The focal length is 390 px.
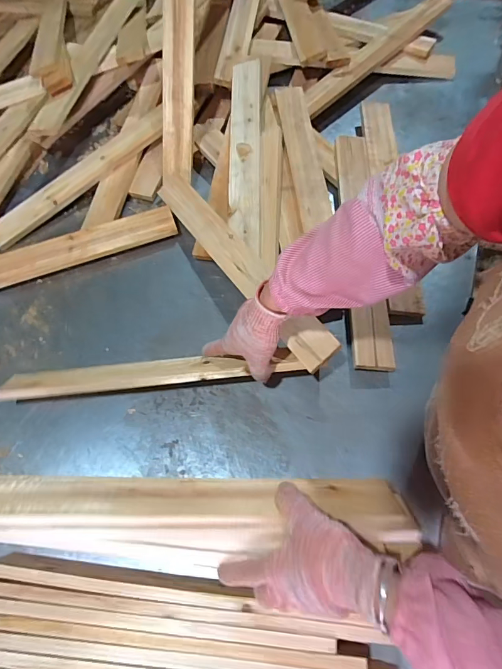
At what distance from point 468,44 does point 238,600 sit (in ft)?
3.84

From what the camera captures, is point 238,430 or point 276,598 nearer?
point 276,598

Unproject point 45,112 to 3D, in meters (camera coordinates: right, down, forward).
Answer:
(-0.413, -0.446, 0.789)

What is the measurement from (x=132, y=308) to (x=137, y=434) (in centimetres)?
22.2

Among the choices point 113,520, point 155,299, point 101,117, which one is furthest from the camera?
point 101,117

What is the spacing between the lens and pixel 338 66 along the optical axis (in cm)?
84.4

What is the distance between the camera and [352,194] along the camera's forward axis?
2.428 feet

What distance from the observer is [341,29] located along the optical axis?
91.0 centimetres

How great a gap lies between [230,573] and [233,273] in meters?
0.42

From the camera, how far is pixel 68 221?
78.9cm

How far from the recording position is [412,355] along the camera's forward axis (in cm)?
63.0

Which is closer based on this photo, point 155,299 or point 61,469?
point 61,469

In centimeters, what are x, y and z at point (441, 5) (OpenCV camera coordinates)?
(41.6, -71.9, 85.8)

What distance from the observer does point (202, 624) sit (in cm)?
44.9

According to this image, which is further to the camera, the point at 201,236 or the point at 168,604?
the point at 201,236

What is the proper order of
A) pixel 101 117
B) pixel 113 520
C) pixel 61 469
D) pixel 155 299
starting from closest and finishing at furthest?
pixel 113 520, pixel 61 469, pixel 155 299, pixel 101 117

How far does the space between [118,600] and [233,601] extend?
136mm

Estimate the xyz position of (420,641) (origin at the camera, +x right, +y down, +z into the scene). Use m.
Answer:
(0.141, 0.256, 0.328)

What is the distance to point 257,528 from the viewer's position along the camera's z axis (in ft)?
1.43

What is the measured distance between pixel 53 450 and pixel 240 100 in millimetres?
707

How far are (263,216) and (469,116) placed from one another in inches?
20.40

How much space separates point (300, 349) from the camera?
56.9 cm

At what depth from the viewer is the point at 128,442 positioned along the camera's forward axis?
59.7cm
